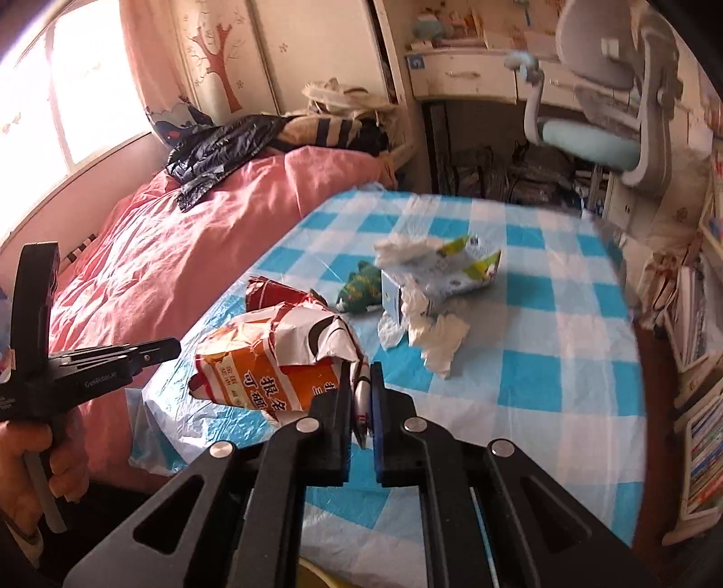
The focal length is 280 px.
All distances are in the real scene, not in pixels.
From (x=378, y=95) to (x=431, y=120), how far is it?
28.9 centimetres

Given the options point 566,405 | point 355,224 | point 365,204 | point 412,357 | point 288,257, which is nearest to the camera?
point 566,405

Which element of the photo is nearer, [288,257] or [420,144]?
[288,257]

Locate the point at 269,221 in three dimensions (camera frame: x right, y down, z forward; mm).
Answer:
(-163, -145, 459)

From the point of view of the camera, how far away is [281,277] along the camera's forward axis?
0.358 meters

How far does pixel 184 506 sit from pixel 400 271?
0.739ft

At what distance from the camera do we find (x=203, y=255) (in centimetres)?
38.3

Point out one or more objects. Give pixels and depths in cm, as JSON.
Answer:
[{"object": "blue checked table", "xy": [542, 344], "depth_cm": 20.8}, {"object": "blue-white carton", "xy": [443, 276], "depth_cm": 24.4}]

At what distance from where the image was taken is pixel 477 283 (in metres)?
0.243

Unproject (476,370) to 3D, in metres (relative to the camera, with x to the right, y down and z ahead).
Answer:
(0.093, 0.054, 0.209)

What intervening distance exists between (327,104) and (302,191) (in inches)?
24.34

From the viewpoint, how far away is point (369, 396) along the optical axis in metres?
0.100

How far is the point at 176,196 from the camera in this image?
62.4 cm

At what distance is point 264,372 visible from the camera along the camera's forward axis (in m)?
0.132

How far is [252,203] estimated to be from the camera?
473mm

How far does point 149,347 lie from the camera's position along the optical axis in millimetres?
173

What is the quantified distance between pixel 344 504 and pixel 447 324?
0.532ft

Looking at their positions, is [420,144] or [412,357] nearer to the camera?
[412,357]
